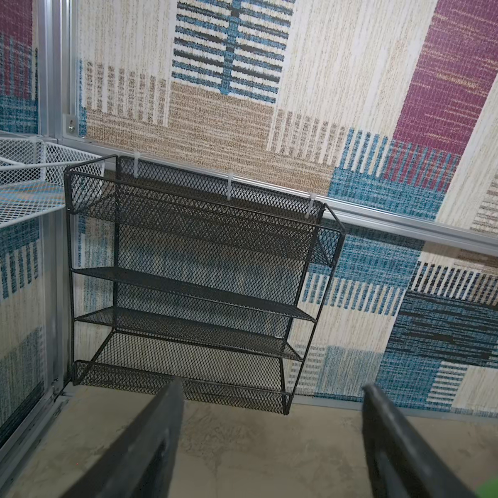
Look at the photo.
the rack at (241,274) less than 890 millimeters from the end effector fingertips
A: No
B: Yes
B
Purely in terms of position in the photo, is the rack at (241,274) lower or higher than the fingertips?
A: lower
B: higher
B
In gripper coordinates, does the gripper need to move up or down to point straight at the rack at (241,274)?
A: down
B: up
A
